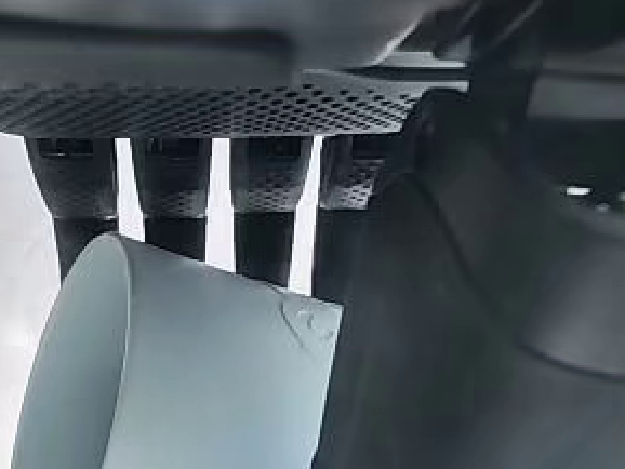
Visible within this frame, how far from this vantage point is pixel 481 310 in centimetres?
6.3

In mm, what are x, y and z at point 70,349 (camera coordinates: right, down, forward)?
(-56, 27, 144)

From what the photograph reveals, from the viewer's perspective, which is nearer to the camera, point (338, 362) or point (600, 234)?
point (600, 234)

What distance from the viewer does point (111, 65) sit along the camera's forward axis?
0.206 feet

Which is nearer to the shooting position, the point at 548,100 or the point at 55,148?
the point at 548,100

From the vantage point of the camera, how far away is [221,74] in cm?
6.7

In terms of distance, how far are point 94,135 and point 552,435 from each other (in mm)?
77

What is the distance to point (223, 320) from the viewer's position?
4.17 inches

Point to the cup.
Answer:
[154,448]

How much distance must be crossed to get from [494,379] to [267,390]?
48 mm

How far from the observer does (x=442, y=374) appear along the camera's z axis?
68 mm

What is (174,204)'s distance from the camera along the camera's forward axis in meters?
0.15

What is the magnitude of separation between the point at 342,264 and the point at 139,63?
9.7cm

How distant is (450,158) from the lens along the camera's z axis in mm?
64

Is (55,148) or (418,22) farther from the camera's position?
(55,148)

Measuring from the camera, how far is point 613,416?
0.06m

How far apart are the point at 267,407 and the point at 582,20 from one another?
0.07m

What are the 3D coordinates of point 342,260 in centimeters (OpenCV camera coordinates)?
(0.7, 0.6, 15.3)
